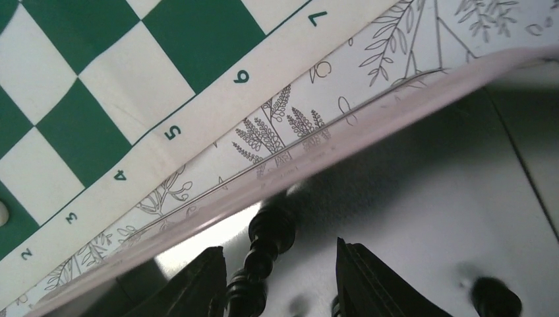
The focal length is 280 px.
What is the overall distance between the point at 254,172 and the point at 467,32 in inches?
3.75

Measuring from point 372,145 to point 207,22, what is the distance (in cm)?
8.1

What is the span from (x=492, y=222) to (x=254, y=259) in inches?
3.68

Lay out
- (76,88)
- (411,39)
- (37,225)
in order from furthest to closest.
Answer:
(37,225), (76,88), (411,39)

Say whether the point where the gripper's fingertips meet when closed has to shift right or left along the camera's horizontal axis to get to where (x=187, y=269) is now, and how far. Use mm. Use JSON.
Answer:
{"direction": "left", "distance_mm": 26}

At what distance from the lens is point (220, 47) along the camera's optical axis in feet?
0.367

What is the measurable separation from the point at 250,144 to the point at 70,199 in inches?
3.77

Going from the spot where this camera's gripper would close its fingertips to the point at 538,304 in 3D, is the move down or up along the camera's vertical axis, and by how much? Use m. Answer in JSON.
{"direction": "down", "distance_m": 0.024}

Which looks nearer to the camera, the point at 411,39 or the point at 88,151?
the point at 411,39

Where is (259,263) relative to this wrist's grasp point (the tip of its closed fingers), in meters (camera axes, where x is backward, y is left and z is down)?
(0.005, 0.009, -0.001)

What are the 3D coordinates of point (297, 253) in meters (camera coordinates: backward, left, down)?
(-0.125, -0.007, 0.041)

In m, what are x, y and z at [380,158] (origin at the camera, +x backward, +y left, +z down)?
(-0.111, -0.039, -0.001)

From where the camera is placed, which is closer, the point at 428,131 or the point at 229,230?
the point at 428,131

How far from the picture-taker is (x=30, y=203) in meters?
0.141

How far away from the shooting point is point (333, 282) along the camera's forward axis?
0.412ft

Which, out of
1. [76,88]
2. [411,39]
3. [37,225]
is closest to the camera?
[411,39]

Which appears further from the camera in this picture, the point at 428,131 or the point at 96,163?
the point at 96,163

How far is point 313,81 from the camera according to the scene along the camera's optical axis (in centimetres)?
11.1

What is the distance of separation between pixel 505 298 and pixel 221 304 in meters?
0.107

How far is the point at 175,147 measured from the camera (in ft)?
0.402

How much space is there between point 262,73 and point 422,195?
0.079 m

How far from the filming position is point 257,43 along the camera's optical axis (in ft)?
0.360

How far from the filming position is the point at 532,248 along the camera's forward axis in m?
0.109

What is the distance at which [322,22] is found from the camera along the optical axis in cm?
10.5

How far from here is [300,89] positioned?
11.2 centimetres

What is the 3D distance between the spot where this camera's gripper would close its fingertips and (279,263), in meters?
0.035

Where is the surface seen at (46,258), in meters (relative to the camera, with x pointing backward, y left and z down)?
(-0.147, 0.123, 0.051)
